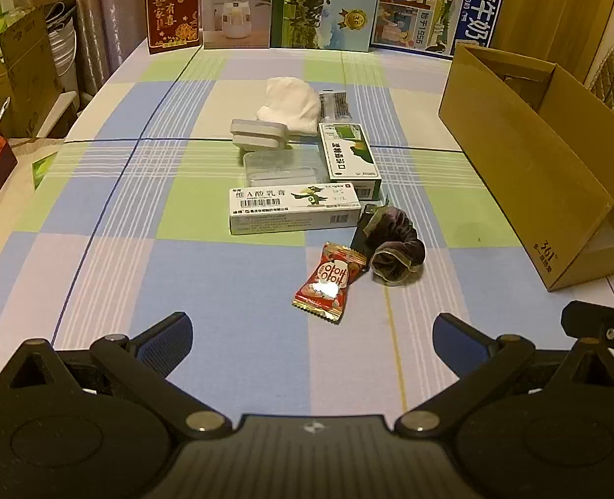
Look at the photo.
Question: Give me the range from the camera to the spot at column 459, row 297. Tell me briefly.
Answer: Somewhere near 12.6 inches.

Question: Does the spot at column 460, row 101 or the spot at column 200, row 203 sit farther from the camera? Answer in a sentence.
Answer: The spot at column 460, row 101, it's more distant.

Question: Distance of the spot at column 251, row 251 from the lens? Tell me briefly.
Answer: 13.3 inches from the camera.

